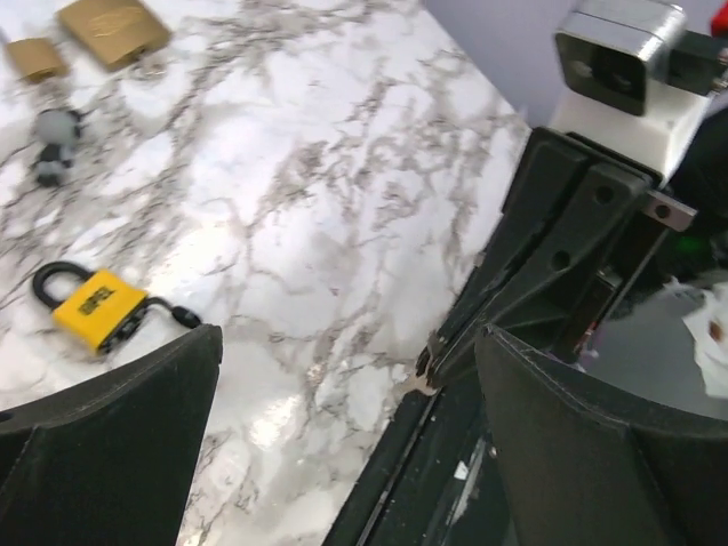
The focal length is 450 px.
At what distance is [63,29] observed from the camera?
34.7 centimetres

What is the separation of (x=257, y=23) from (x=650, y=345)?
0.642 metres

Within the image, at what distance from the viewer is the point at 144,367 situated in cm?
10.4

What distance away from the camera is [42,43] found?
326 mm

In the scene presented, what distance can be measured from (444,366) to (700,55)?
6.07 inches

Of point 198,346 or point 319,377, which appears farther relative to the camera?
point 319,377

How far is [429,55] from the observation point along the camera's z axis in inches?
22.54

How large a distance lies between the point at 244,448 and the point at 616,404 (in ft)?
0.966

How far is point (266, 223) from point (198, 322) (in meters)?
0.106

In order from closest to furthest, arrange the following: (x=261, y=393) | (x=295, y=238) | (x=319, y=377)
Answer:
(x=261, y=393) < (x=319, y=377) < (x=295, y=238)

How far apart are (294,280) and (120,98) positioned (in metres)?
0.199

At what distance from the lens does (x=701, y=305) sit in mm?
713

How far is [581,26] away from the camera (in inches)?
6.81

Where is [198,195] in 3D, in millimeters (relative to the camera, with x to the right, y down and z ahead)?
(-134, -62, 362)

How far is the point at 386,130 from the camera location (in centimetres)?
49.3

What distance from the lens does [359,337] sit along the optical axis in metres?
0.398

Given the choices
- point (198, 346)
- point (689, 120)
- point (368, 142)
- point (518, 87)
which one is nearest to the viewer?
point (198, 346)

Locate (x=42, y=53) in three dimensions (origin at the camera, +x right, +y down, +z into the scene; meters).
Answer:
(-0.232, -0.159, 0.323)

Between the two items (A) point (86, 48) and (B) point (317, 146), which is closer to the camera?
(A) point (86, 48)

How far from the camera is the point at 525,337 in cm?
23.1

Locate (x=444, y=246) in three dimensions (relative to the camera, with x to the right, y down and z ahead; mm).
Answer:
(86, -29, 484)

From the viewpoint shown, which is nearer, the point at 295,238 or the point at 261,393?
the point at 261,393

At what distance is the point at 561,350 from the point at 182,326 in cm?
25.5
